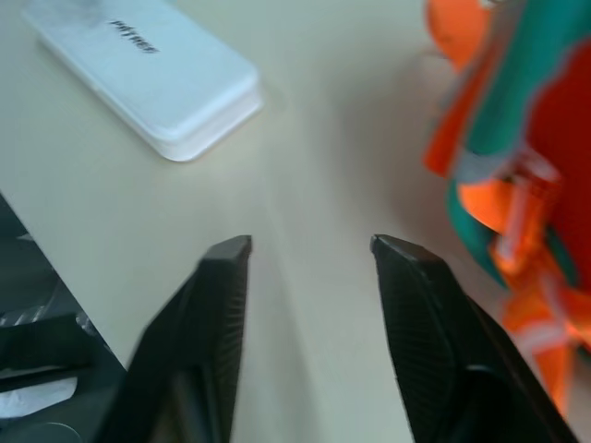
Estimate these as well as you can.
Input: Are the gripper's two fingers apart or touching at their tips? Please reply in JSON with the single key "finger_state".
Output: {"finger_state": "apart"}
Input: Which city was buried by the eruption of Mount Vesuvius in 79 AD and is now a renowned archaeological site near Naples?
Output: The city was Pompeii.
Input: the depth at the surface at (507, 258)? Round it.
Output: Roughly 14 cm
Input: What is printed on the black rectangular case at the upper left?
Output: The case is white rather than black, and the dark lettering on it is too blurred to read with certainty.
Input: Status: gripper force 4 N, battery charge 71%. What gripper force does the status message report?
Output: 4 N
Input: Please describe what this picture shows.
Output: The picture shows a dark two-fingered gripper over a pale surface, with a white rectangular case at the upper left and a blurry orange, green and red object at the right.
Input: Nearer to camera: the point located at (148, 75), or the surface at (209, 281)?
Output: The surface at (209, 281)
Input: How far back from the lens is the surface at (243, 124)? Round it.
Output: Roughly 23 cm
